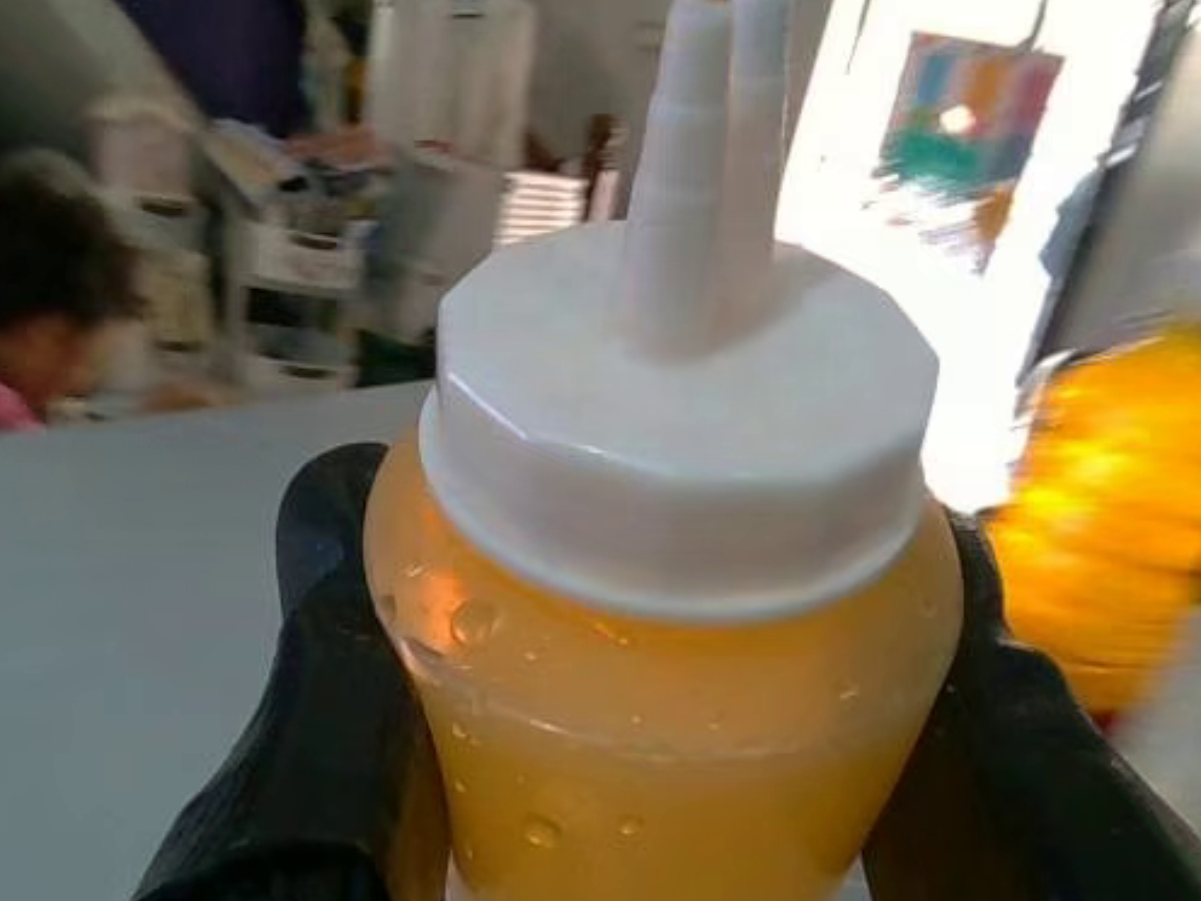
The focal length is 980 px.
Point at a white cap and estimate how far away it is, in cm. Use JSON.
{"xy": [727, 475], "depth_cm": 5.5}
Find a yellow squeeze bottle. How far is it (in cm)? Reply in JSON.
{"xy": [662, 558], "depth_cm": 5.7}
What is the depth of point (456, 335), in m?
0.06
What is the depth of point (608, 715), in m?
0.06
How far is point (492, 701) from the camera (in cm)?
6.1
